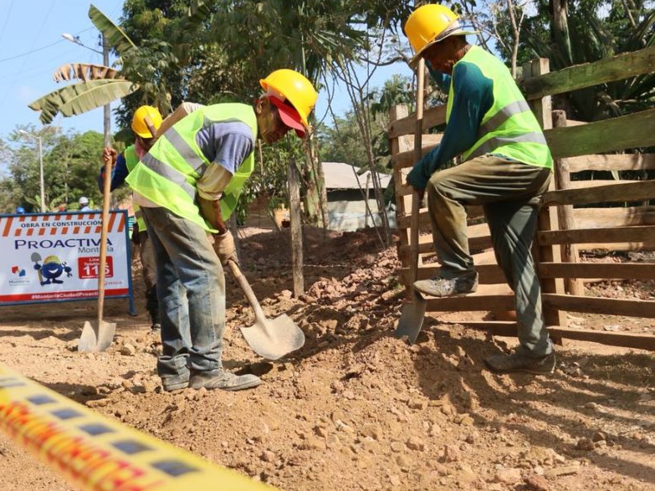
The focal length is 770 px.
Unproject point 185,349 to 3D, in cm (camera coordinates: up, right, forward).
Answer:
(-68, -92, 503)

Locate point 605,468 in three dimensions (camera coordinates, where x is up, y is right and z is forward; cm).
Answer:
(-99, 123, 332)

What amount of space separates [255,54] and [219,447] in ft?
28.1

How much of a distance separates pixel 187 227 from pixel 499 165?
188 cm

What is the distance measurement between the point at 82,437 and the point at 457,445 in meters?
2.83

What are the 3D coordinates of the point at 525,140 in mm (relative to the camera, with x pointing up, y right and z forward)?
(624, 1174, 4485)

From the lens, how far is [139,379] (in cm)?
582

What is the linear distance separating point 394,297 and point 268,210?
26.5 feet

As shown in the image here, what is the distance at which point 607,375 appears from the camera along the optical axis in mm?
4551

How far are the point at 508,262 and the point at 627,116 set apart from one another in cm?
118

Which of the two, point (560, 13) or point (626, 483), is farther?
point (560, 13)

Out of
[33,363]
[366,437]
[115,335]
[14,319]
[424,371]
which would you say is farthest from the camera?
[14,319]

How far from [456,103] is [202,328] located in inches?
79.4

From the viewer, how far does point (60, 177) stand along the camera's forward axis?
48510 mm

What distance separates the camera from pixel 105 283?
9668mm

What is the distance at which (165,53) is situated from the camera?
13.2m

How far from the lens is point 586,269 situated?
16.1 ft

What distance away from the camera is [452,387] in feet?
14.4

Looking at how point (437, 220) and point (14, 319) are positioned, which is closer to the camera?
point (437, 220)

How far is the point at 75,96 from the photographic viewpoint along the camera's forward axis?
47.9 ft

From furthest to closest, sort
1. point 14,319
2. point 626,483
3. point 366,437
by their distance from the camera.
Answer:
1. point 14,319
2. point 366,437
3. point 626,483

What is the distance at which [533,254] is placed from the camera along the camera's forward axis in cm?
536

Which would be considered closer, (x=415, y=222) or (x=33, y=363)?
(x=415, y=222)
